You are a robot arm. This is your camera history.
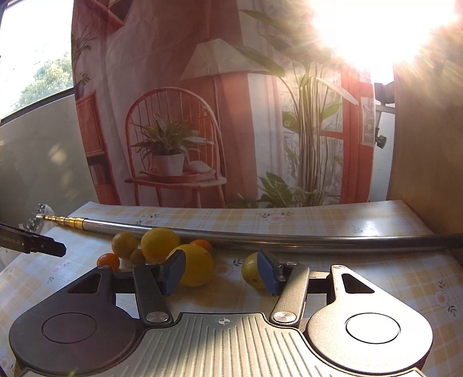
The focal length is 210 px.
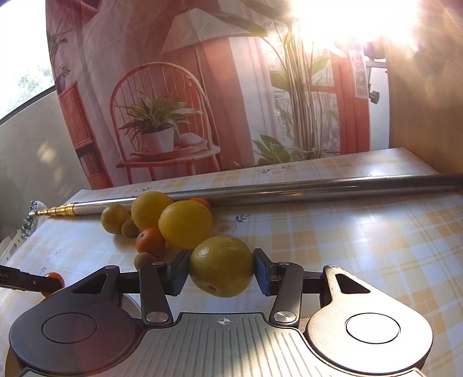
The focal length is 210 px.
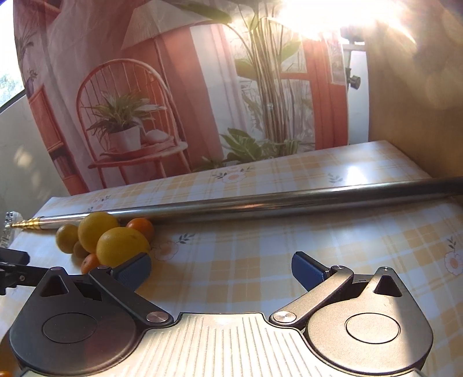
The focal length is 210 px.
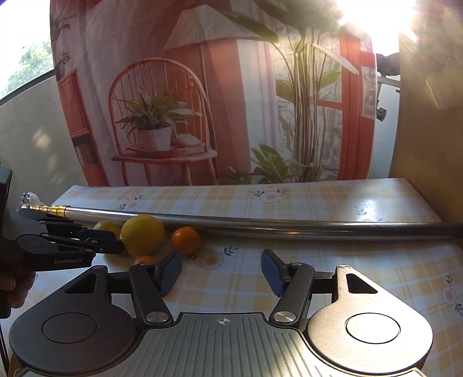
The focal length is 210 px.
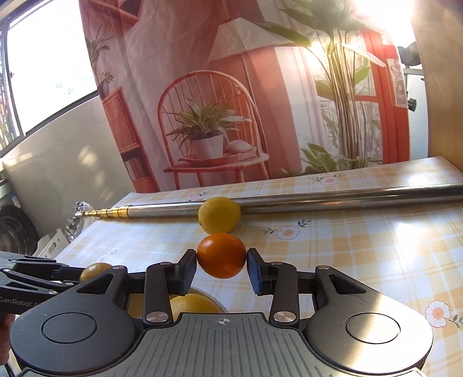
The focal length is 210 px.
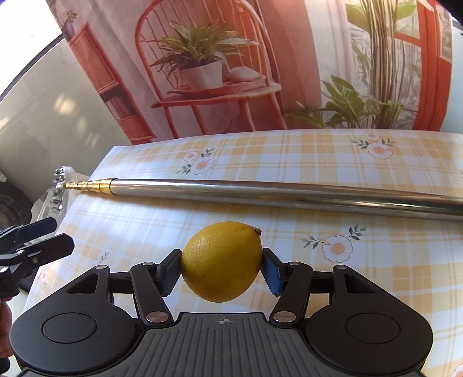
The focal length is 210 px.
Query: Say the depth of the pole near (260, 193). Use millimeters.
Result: 227 millimetres.
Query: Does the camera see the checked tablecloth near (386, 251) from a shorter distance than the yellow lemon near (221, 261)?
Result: Nope.
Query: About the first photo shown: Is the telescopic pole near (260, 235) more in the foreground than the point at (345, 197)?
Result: Yep.
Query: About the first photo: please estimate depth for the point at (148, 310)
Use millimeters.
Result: 61 millimetres.
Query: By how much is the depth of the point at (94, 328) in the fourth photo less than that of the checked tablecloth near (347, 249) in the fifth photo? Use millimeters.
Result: 171 millimetres.
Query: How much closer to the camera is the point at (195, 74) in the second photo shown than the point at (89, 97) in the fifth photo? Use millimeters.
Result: 478 millimetres.
